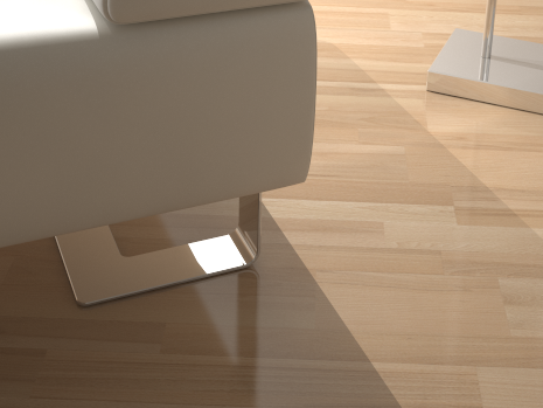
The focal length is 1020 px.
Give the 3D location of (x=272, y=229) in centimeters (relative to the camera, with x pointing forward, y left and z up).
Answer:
(126, 0, -3)

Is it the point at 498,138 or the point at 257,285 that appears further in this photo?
the point at 498,138

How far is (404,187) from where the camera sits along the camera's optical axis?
1338 millimetres

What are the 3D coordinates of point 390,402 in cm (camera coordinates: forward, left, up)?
(103, -11, -18)

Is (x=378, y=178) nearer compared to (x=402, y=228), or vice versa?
(x=402, y=228)

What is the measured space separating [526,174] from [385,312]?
1.14 feet

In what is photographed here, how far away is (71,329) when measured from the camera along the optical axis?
43.8 inches

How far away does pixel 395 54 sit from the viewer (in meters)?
1.67

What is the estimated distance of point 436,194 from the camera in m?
1.33

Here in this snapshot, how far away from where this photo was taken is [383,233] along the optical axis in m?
1.26

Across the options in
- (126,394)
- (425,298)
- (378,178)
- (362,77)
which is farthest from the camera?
(362,77)

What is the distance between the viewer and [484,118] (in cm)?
149

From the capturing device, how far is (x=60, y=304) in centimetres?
114

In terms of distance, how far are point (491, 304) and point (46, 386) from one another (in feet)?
1.52

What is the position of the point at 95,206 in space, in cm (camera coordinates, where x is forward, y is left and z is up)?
(91, 15, 0)

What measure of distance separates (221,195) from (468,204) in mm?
459

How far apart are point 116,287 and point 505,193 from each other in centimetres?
50

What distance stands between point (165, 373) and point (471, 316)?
32 centimetres

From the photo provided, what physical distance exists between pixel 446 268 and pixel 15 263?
48 cm

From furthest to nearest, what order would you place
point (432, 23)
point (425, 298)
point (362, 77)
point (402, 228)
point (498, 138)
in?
1. point (432, 23)
2. point (362, 77)
3. point (498, 138)
4. point (402, 228)
5. point (425, 298)

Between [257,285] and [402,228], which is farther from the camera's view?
[402,228]

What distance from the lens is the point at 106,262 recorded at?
1.19 metres

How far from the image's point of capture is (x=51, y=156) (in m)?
0.86
